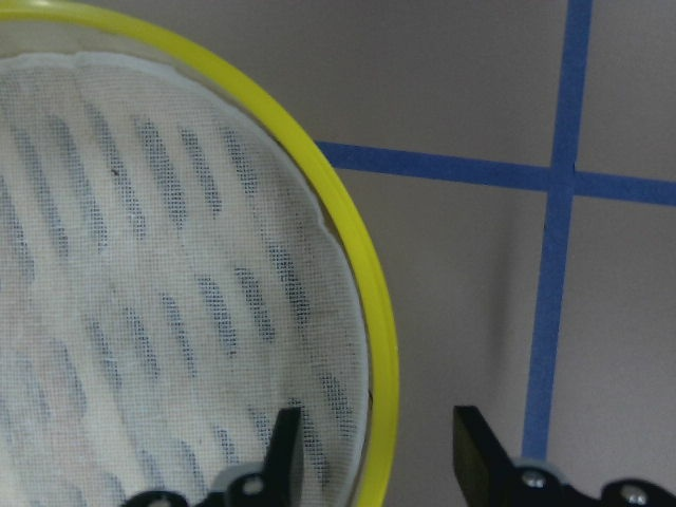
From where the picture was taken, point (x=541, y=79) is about 19.4 cm away.
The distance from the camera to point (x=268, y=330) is 17.5 cm.
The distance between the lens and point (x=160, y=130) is 17.1 cm.
